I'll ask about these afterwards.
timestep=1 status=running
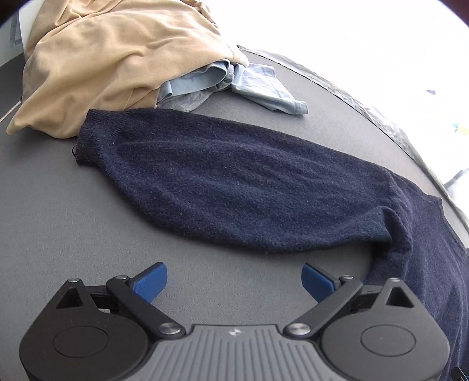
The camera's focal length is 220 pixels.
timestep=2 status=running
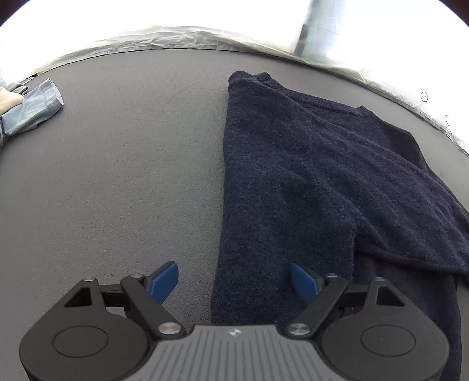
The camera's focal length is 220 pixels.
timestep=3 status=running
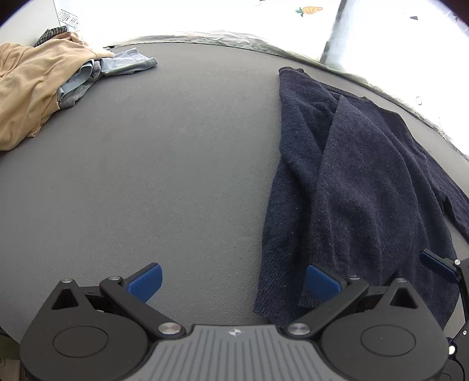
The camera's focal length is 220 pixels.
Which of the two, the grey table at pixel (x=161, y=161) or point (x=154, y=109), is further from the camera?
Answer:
point (x=154, y=109)
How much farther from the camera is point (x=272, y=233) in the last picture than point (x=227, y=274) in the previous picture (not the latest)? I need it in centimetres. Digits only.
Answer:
5.0
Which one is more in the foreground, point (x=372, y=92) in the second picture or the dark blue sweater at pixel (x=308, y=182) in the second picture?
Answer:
dark blue sweater at pixel (x=308, y=182) in the second picture
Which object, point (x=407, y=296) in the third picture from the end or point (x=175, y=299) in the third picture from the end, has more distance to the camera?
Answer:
point (x=175, y=299) in the third picture from the end
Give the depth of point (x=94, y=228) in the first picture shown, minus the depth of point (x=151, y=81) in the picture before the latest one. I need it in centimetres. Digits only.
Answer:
-11.1
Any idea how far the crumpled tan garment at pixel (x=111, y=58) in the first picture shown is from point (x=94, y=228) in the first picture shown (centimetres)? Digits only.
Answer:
19.1
